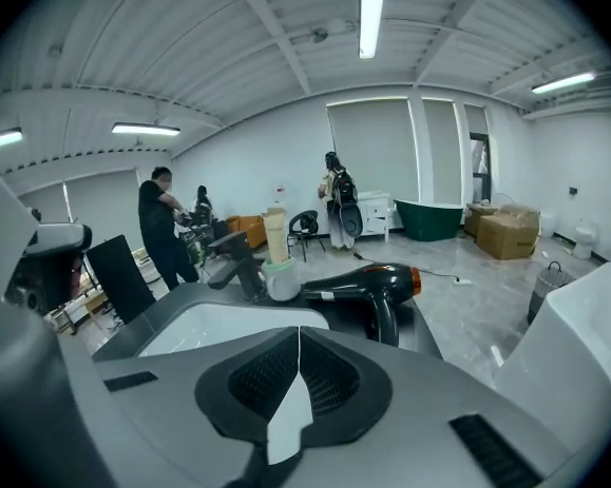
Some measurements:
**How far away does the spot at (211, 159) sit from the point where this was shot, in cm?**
The camera is 326.1 cm from the spot at (211, 159).

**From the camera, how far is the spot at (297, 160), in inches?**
The camera is 117.9 in from the spot at (297, 160).

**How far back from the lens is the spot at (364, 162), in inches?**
About 109.6 in.

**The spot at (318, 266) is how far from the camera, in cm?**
The spot at (318, 266) sits about 221.1 cm away.

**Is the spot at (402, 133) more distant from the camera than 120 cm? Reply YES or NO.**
YES

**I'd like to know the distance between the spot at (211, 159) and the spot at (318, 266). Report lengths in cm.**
Somewhere around 353.0 cm.

